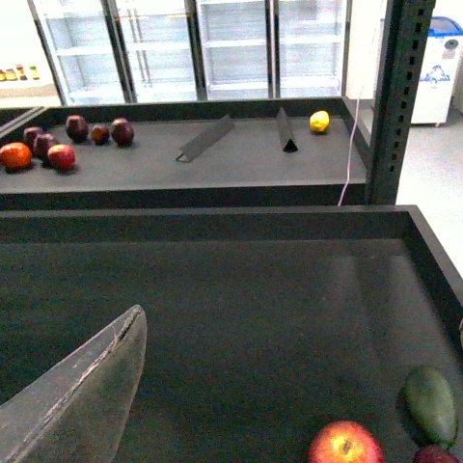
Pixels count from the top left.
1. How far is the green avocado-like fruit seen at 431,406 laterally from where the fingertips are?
Something like 18.2 cm to the right.
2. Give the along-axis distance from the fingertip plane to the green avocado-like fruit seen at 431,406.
Estimated 21.8 cm.
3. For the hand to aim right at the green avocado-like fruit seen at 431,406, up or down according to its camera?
Down, in the image.
